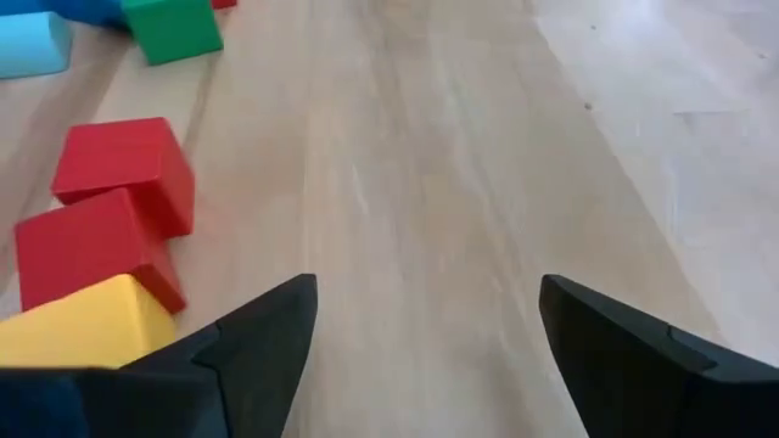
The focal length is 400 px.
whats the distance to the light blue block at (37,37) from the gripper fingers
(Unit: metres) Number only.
0.216
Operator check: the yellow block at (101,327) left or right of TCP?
left
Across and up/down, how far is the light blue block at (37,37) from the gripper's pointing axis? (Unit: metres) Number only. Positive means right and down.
-0.176, -0.071
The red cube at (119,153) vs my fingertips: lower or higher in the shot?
Higher.
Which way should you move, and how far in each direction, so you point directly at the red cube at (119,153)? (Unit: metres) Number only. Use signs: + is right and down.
-0.097, -0.032
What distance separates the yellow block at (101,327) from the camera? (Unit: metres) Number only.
0.092
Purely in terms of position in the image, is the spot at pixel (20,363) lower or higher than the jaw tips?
Lower.
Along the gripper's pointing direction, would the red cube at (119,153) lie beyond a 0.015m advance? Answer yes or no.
Yes.
